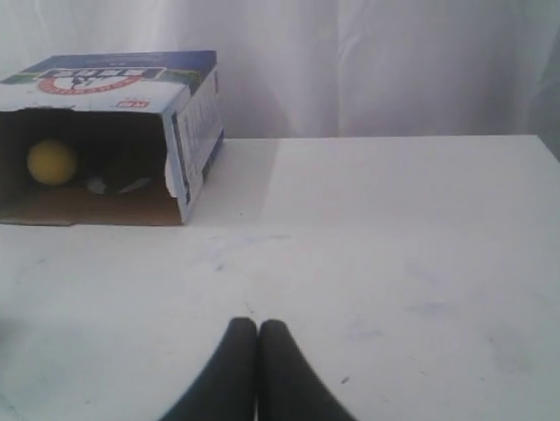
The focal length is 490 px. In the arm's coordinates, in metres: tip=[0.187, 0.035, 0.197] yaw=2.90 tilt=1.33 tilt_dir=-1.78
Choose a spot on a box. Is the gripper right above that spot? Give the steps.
Box: at (136, 116)
Where the gripper would land: below the image
Error right in the image ≈ -0.124 m
Error up in the image ≈ 0.374 m
Image right, in the arm's axes = (cos(yaw), sin(yaw)) = (cos(2.90), sin(2.90)) = (-0.971, 0.239)
Image up, in the arm's axes = (-sin(yaw), cos(yaw)) = (-0.239, -0.971)
Move = error right × image right + error up × image up = -0.124 × (-0.971, 0.239) + 0.374 × (-0.239, -0.971) = (0.031, -0.393) m
Target = tip + move = (0.187, 0.035) + (0.031, -0.393) = (0.218, -0.358) m
Distance to move = √(0.031² + (-0.393)²) = 0.394 m
Lined up (within 0.02 m)? 0.394 ≥ 0.02, so no
